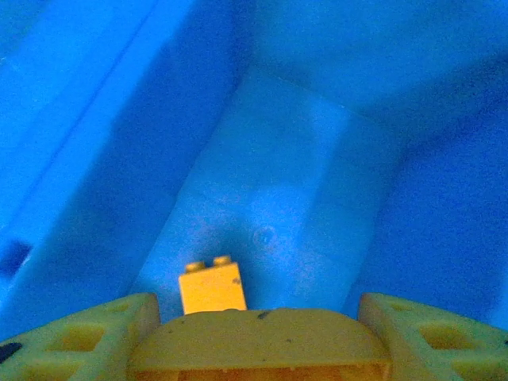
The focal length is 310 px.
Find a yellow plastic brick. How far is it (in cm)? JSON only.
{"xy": [279, 344], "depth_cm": 7.0}
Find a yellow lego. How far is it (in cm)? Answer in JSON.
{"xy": [212, 289], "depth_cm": 16.1}
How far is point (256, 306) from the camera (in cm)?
19.3
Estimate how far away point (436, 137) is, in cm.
18.4
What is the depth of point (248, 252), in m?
0.198
